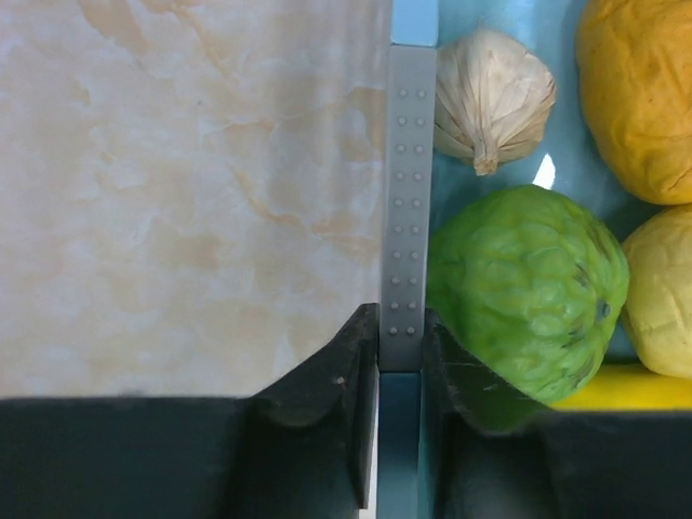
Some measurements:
- For the next grasp on the garlic bulb, shift left or shift right?
A. right B. left
- A
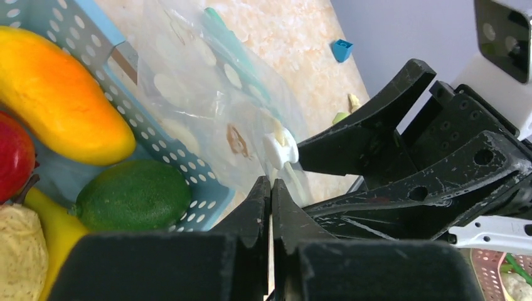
- For the next grasp on the red apple at pixel (12, 157), shift left or shift right?
A. left B. right
- A
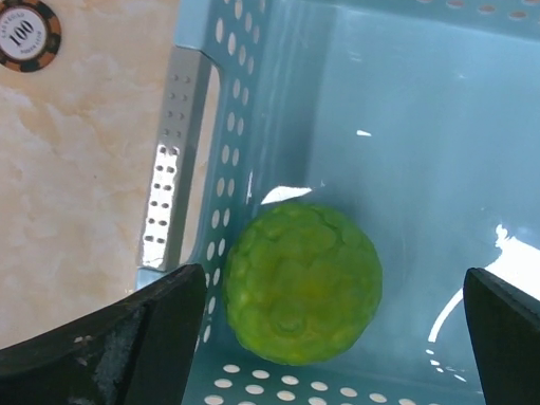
- For the next grasp on the poker chip, shift left or shift right?
A. left B. right
- A
